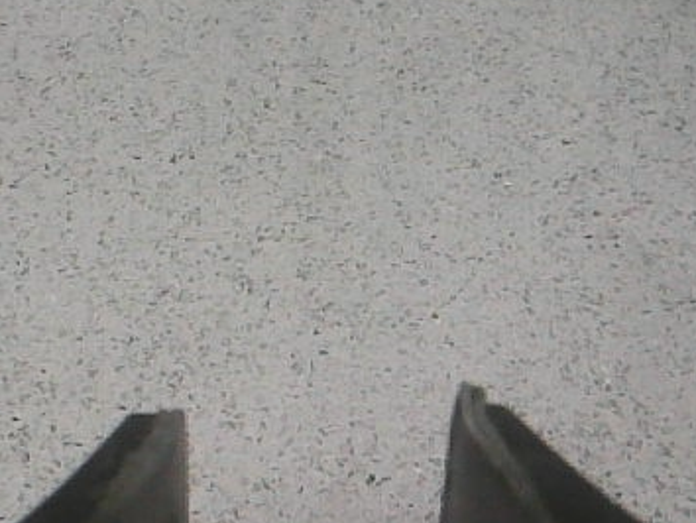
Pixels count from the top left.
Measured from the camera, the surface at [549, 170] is 36.6 centimetres away.
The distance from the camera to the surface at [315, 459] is 30.3 centimetres.
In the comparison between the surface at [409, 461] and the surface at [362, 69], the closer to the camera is the surface at [409, 461].
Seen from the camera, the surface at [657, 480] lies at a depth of 30.3 centimetres.
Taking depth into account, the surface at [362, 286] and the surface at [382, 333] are 1.9 centimetres apart.
